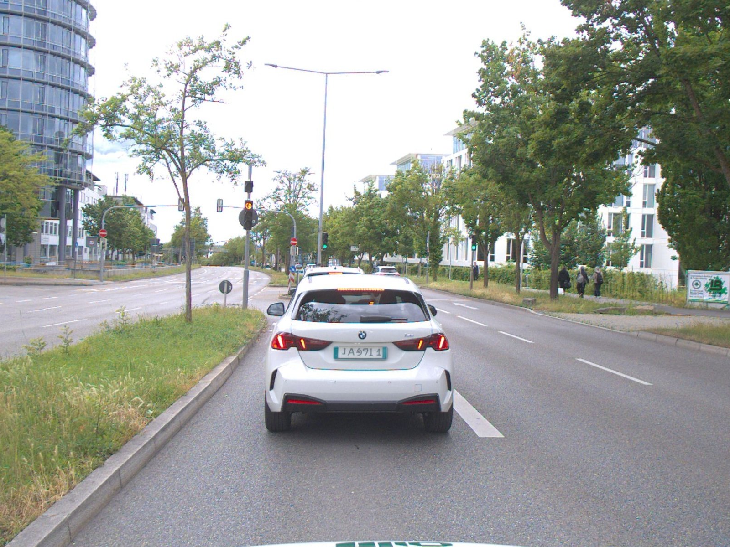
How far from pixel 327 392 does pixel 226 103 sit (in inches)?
453

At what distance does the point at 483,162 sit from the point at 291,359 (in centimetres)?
2706

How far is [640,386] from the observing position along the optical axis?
10.2 metres

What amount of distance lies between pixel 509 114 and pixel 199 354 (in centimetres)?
2500

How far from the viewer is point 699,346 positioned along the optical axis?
49.9 feet

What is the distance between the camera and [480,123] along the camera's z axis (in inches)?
1330

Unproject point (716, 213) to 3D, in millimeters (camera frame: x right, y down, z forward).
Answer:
(15531, -2558, 32765)

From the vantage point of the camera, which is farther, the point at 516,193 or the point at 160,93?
the point at 516,193

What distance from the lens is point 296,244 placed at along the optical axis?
5833 centimetres

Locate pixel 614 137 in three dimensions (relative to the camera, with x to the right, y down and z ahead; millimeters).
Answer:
(7040, -3646, 20842)

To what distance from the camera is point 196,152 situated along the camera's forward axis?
51.9 ft

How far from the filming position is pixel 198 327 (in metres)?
15.1

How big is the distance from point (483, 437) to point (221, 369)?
4.56 meters

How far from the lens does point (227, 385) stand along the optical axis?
32.3ft

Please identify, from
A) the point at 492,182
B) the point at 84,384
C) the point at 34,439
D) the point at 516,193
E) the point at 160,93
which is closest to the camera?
the point at 34,439

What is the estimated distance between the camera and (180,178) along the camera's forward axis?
16.1m

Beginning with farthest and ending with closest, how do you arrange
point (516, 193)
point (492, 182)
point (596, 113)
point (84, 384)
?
1. point (492, 182)
2. point (516, 193)
3. point (596, 113)
4. point (84, 384)

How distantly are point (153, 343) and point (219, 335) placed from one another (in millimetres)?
1338

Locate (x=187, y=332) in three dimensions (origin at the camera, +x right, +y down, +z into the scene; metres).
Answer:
(-3.45, 1.09, 14.31)

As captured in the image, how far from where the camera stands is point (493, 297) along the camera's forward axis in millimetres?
35420

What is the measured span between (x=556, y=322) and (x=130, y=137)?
14.3 metres

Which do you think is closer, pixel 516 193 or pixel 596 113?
pixel 596 113
